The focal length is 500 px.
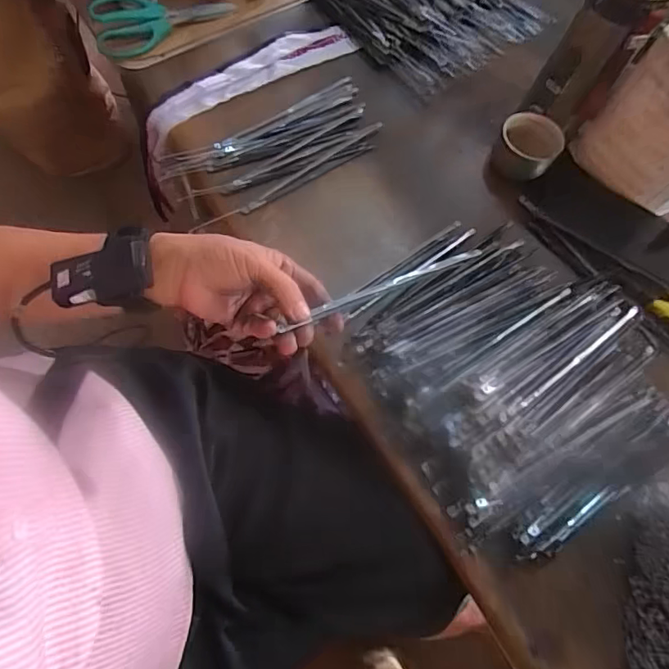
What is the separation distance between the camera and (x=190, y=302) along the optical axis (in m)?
0.373

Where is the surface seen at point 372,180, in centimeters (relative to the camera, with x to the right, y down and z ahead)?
(4.0, -17.3, 54.9)

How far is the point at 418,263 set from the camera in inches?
20.32

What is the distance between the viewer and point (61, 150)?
1166 millimetres

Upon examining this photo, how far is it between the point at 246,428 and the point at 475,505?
19.6 cm

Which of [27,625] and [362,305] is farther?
[362,305]

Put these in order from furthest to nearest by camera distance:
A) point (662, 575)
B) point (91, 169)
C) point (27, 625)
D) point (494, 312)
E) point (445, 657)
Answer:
point (91, 169)
point (445, 657)
point (494, 312)
point (662, 575)
point (27, 625)

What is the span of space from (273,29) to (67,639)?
63.3 cm

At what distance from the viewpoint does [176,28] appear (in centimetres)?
59.1

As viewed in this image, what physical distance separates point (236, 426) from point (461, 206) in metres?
0.328

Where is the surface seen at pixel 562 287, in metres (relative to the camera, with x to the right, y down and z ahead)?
(0.214, -0.049, 0.504)

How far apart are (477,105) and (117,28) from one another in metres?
0.452

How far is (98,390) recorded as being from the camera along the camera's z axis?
0.404 meters

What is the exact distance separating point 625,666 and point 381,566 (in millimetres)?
182

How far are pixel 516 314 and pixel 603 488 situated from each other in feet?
0.510

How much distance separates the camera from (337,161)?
550 millimetres

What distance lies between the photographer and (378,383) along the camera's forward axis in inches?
18.13

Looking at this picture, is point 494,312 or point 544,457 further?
point 494,312

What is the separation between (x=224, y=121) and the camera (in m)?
0.562

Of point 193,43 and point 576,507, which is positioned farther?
point 193,43

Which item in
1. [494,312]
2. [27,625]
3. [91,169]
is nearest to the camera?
[27,625]

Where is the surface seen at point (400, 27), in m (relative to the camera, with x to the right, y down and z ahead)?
(0.079, -0.372, 0.580)

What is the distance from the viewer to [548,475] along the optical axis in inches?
17.29
